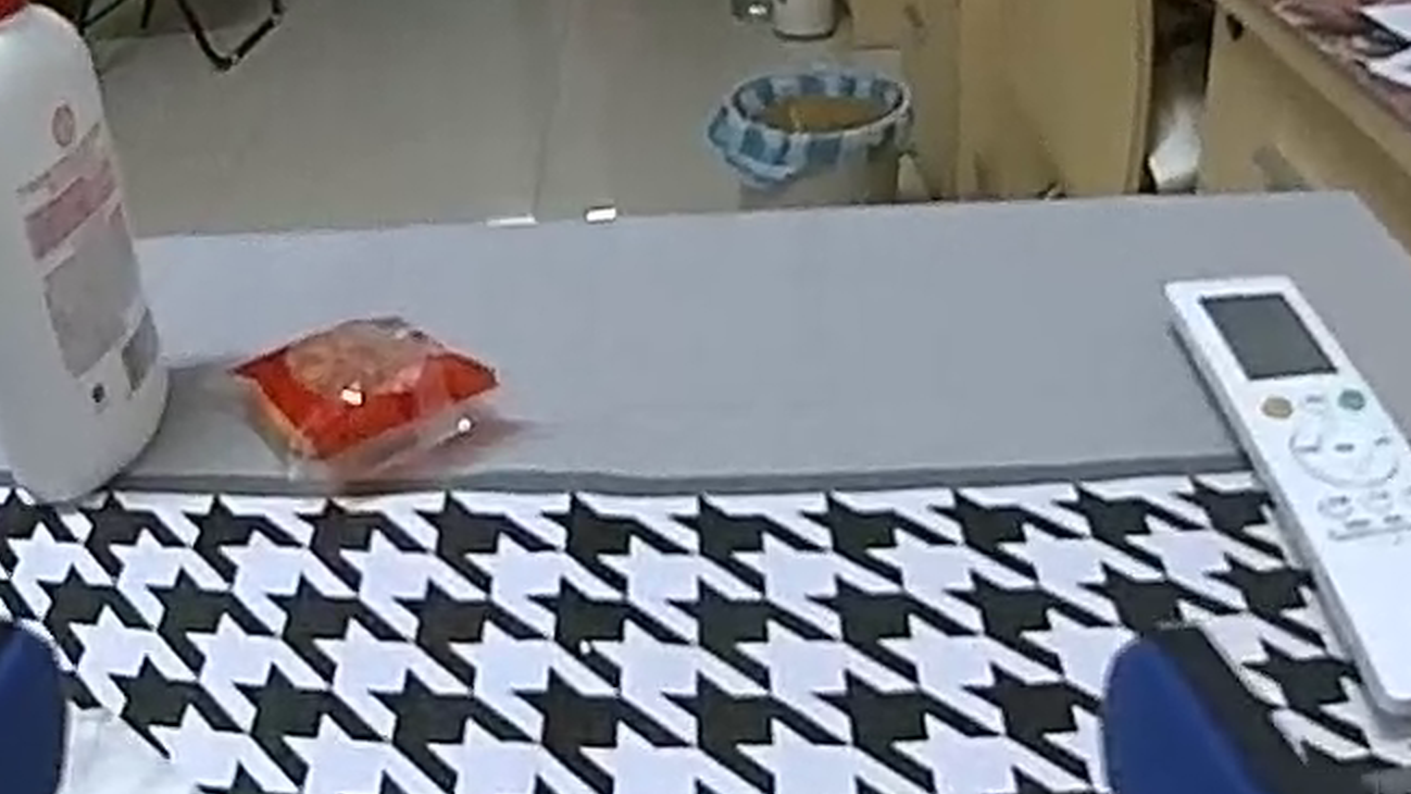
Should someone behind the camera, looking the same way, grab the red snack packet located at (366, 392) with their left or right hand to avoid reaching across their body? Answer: left
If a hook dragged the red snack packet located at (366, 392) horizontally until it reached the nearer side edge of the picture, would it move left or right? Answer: left
